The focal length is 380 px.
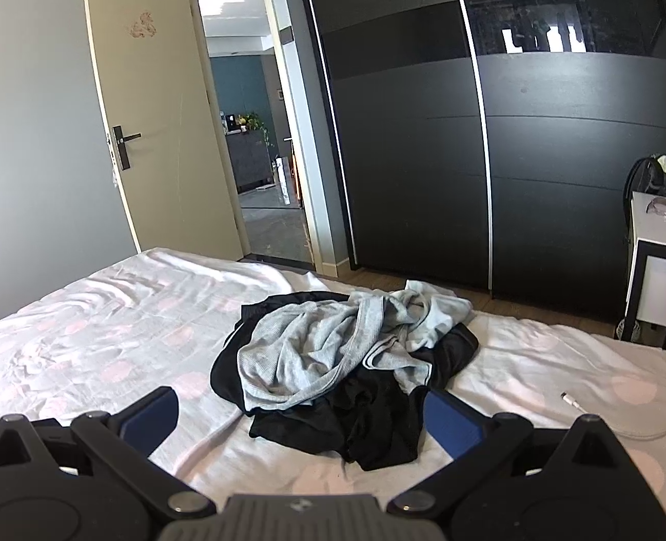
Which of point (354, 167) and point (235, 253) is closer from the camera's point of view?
point (354, 167)

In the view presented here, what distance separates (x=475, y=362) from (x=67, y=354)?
2.671 ft

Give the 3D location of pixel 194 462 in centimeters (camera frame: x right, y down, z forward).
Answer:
(-16.4, 22.9, 40.1)

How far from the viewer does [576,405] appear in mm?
386

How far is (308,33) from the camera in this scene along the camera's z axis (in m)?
1.66

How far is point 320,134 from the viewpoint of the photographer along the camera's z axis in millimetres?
1836

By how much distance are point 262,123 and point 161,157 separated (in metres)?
3.89

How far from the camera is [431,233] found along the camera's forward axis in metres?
1.67

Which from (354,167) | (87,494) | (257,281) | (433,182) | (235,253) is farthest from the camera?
(235,253)

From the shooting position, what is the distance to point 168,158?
2.03m

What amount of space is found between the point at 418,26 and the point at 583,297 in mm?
1239

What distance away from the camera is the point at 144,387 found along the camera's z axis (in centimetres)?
56.6

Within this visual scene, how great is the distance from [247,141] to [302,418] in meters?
5.38

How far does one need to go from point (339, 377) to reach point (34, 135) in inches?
82.69

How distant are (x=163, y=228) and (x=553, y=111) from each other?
200.8 centimetres

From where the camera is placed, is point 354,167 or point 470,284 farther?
point 354,167

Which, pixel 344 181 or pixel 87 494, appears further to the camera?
pixel 344 181

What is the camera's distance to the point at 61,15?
143.3cm

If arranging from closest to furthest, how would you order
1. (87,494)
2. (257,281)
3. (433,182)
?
(87,494)
(257,281)
(433,182)

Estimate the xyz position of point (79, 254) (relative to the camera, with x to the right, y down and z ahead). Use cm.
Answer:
(-138.7, -11.4, 179.5)

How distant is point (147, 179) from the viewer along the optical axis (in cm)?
194.2

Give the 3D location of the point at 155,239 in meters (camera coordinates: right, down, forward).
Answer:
(-1.003, -0.187, 2.028)

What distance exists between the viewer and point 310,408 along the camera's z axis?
1.511 feet
